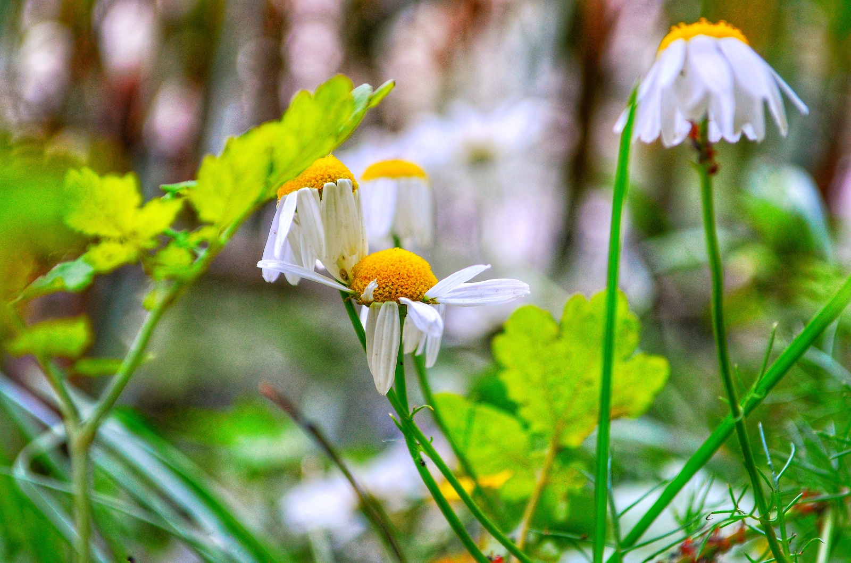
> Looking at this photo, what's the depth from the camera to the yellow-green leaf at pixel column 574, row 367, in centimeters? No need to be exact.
8 cm
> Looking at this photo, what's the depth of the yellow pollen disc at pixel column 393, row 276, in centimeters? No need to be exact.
7 cm
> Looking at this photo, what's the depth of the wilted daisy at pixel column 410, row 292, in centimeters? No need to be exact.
7 cm
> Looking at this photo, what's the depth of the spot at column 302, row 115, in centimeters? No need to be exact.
6 cm
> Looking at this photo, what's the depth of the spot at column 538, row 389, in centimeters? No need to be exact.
8 cm
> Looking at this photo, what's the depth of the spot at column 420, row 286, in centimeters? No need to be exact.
7 cm
